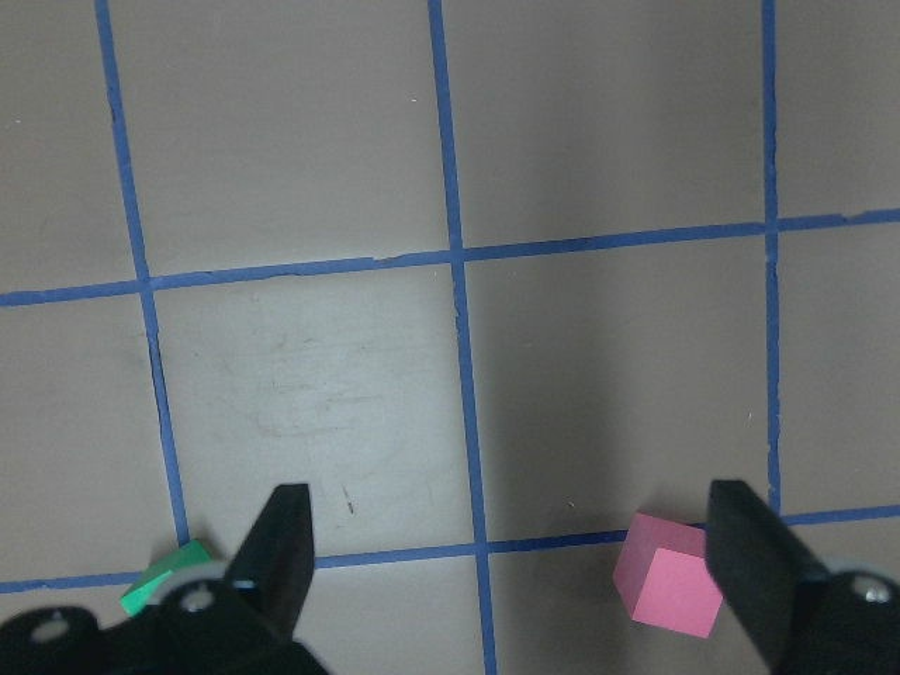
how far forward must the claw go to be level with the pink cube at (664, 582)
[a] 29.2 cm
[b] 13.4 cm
[a] 29.2 cm
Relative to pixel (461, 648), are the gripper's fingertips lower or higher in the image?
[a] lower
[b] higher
[b] higher
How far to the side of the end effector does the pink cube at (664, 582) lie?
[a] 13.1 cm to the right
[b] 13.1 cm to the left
[a] 13.1 cm to the right
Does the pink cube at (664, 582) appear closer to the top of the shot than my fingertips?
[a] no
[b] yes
[a] no
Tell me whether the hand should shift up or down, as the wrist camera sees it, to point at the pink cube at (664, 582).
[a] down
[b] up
[a] down
